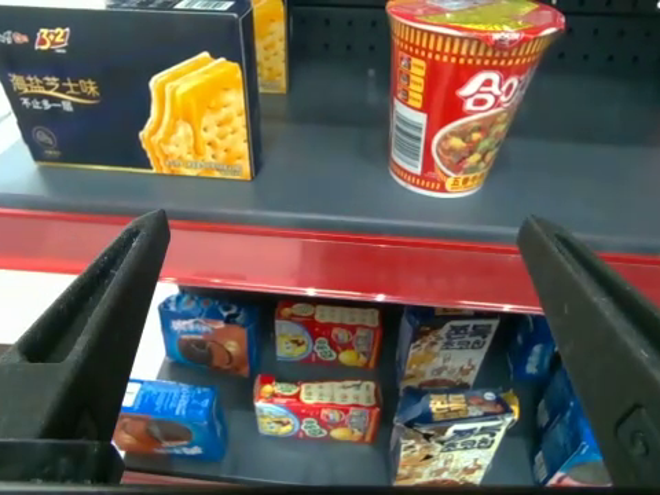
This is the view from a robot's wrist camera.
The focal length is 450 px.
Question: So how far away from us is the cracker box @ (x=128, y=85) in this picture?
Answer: That's 0.215 m.

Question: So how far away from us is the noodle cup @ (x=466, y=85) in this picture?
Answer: That's 0.191 m.

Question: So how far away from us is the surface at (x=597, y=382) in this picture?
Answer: That's 0.092 m.

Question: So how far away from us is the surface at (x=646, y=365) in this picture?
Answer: That's 0.080 m.

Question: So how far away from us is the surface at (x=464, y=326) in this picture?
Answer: That's 0.485 m.

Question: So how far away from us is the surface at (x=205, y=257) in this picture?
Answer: That's 0.227 m.

